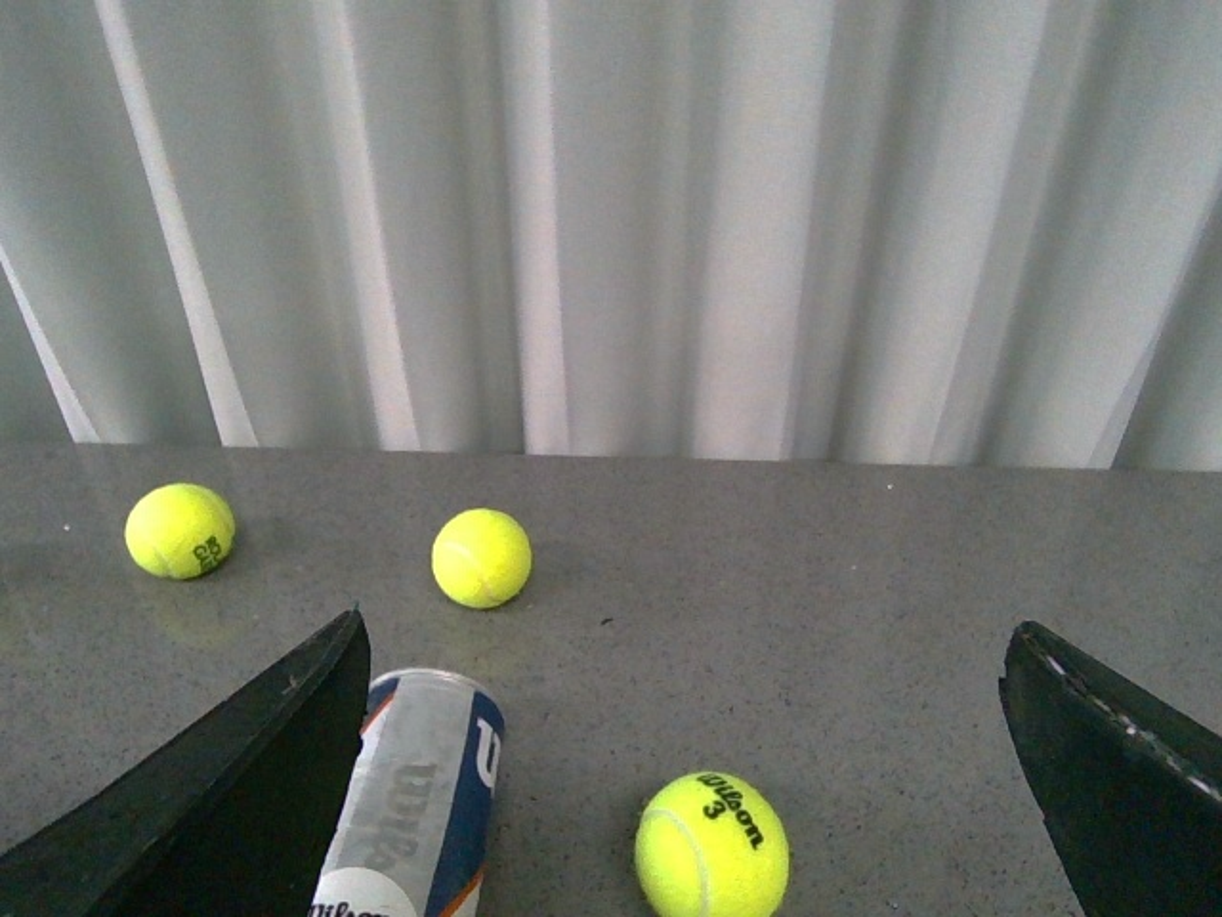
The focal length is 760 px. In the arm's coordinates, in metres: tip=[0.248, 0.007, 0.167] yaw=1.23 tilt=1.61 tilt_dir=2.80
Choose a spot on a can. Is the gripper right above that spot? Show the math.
Can: pixel (405, 858)
Going straight down, the gripper lands: below the picture
Error right in the picture ≈ -0.095 m
Error up in the picture ≈ 0.113 m
Picture right, in the arm's axes = (cos(yaw), sin(yaw)) = (cos(1.23), sin(1.23)) = (0.334, 0.942)
Picture up, in the arm's axes = (-sin(yaw), cos(yaw)) = (-0.942, 0.334)
Move = error right × picture right + error up × picture up = -0.095 × (0.334, 0.942) + 0.113 × (-0.942, 0.334) = (-0.138, -0.052) m
New position = tip + move = (0.248, 0.007) + (-0.138, -0.052) = (0.110, -0.045) m
Length of the move = √((-0.138)² + (-0.052)²) = 0.147 m
Lined up (within 0.02 m)? 0.147 ≥ 0.02, so no
